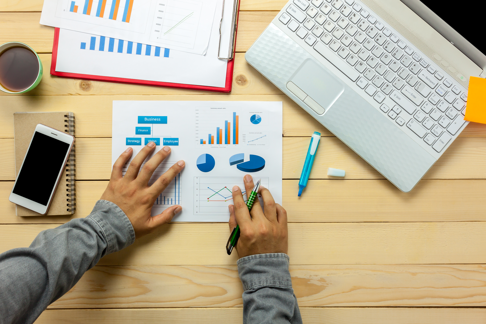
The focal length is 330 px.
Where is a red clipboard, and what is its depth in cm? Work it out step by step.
Position in the image: (141, 81)
Opposite edges: (50, 67), (231, 78)
Span in the image = √((231 − 50)² + (78 − 67)²) = 181 px
Physical span ≈ 31.5 cm
Depth = focal length × physical span ÷ span in the image = 330 × 31.5 ÷ 181 = 57.4 cm
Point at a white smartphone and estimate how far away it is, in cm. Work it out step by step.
Position in the image: (41, 168)
Opposite edges: (26, 207), (56, 129)
Span in the image = √((56 − 26)² + (207 − 129)²) = 84 px
Physical span ≈ 14.1 cm
Depth = focal length × physical span ÷ span in the image = 330 × 14.1 ÷ 84 = 55.4 cm
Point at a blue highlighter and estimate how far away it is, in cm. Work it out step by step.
Position in the image: (309, 161)
Opposite edges: (299, 196), (317, 131)
Span in the image = √((317 − 299)² + (196 − 131)²) = 67 px
Physical span ≈ 11.6 cm
Depth = focal length × physical span ÷ span in the image = 330 × 11.6 ÷ 67 = 57.1 cm
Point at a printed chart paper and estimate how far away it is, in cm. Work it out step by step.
Position in the image: (204, 149)
Opposite edges: (113, 133), (280, 163)
Span in the image = √((280 − 113)² + (163 − 133)²) = 170 px
Physical span ≈ 29.8 cm
Depth = focal length × physical span ÷ span in the image = 330 × 29.8 ÷ 170 = 57.8 cm
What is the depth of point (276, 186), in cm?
57.3
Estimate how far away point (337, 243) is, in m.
0.573
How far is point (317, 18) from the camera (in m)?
0.532
